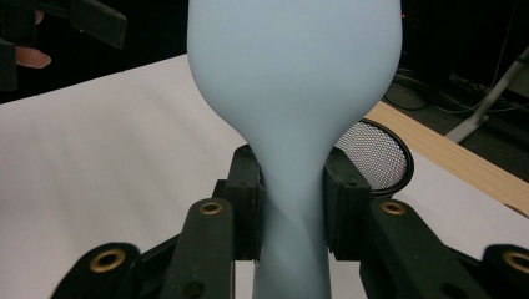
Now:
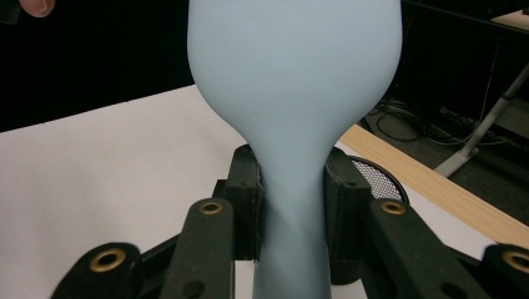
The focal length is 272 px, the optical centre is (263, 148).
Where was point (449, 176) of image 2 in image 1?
[459, 143]
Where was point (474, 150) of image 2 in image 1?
[484, 117]
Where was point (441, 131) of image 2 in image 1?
[449, 99]
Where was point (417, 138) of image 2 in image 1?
[424, 107]
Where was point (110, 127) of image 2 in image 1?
[108, 100]
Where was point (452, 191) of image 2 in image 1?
[462, 156]
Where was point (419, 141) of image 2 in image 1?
[427, 110]
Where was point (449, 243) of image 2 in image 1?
[458, 207]
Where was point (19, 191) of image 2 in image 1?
[21, 165]
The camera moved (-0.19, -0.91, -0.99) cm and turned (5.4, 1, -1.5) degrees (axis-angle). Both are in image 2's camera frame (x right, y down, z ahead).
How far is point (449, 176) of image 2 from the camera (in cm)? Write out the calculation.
Same point in image 1: (459, 143)
Lens distortion: small
Corrected for the turn = (459, 143) rotated by (-5.4, -1, 1.5) degrees = (452, 174)
Parallax in x = 452 - 449 = 3 px, too small to triangulate
Estimated depth: about 139.2 cm
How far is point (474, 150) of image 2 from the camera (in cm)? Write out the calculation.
Same point in image 1: (484, 117)
Lens distortion: small
Corrected for the turn = (484, 117) rotated by (-5.4, -1, 1.5) degrees = (475, 149)
Parallax in x = 475 - 474 = 1 px, too small to triangulate
Estimated depth: about 147.7 cm
